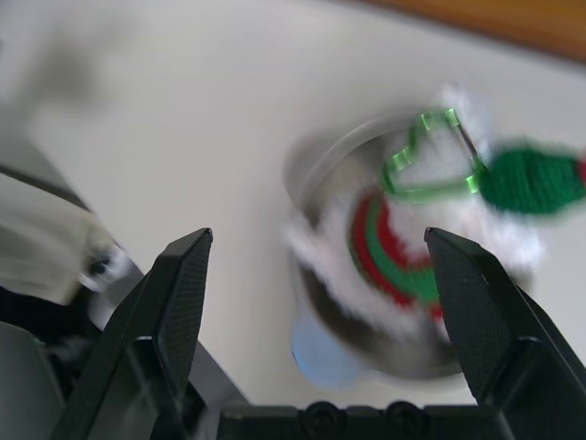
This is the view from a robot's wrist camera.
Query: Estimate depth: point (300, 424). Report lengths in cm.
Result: Point (300, 424) sits about 6.1 centimetres away.
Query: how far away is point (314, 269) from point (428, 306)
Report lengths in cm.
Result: Around 7.1 centimetres, point to point.
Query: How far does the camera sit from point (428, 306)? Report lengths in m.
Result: 0.210 metres.
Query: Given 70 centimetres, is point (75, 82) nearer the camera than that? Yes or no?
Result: yes
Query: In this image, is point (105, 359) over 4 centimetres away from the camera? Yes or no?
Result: yes
